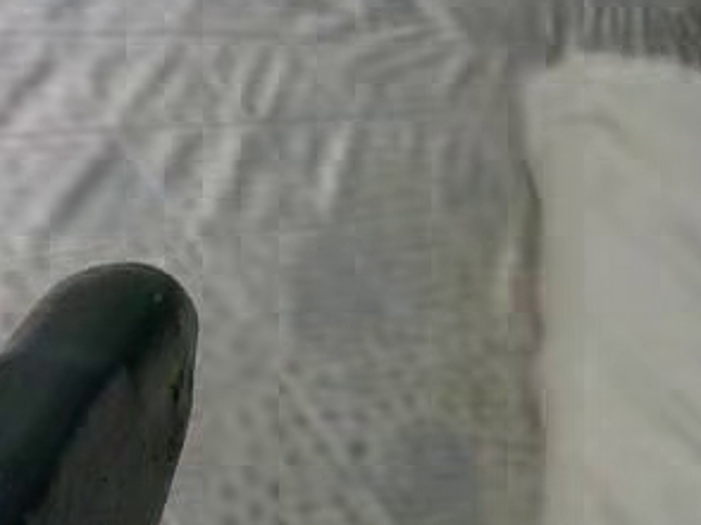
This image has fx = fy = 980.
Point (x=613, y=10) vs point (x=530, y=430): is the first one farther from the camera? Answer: Yep
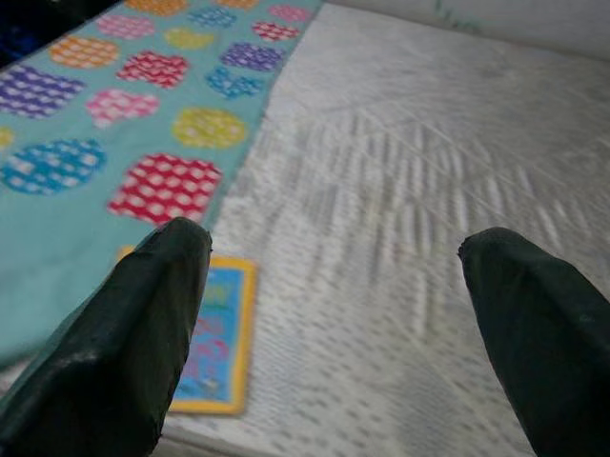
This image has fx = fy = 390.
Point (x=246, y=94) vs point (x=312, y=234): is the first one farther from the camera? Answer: Yep
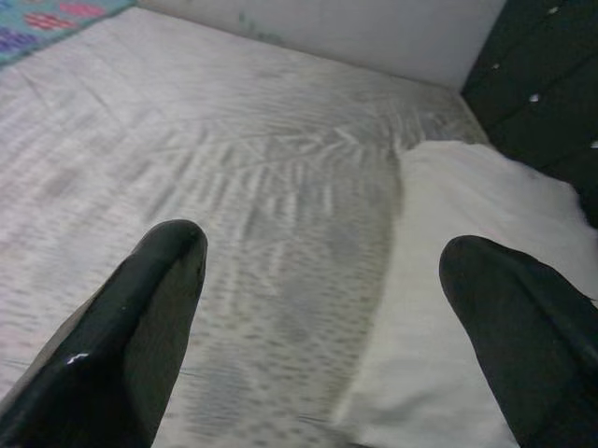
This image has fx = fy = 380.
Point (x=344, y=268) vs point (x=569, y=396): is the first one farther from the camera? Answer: Yep
